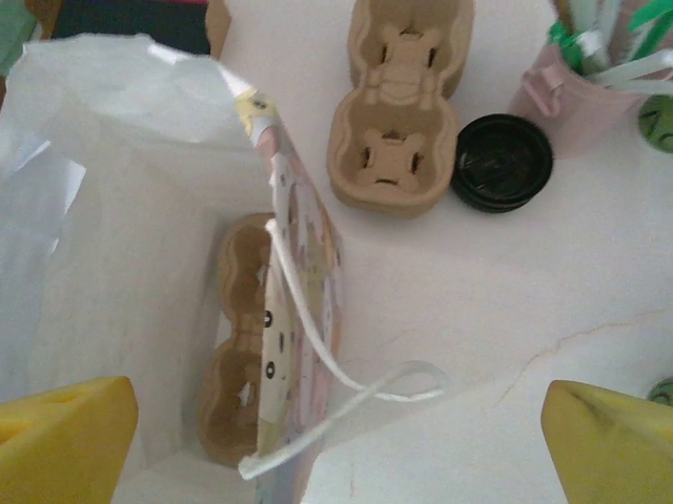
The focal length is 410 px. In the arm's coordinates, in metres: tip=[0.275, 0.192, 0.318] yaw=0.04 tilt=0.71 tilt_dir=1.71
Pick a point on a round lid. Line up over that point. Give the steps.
Round lid: at (503, 156)
Going straight down, the gripper lands at: (364, 363)
Error right in the image ≈ 0.133 m
Error up in the image ≈ 0.191 m
Image right, in the arm's axes = (cos(yaw), sin(yaw)) = (cos(0.04), sin(0.04)) = (0.999, 0.040)
Image up, in the arm's axes = (-sin(yaw), cos(yaw)) = (-0.040, 0.999)
Move = error right × image right + error up × image up = 0.133 × (0.999, 0.040) + 0.191 × (-0.040, 0.999) = (0.125, 0.196) m
Target = tip + move = (0.275, 0.192) + (0.125, 0.196) = (0.400, 0.388) m
Length of the move = √(0.125² + 0.196²) = 0.232 m
Lined up before moving (within 0.02 m)? 0.232 ≥ 0.02, so no
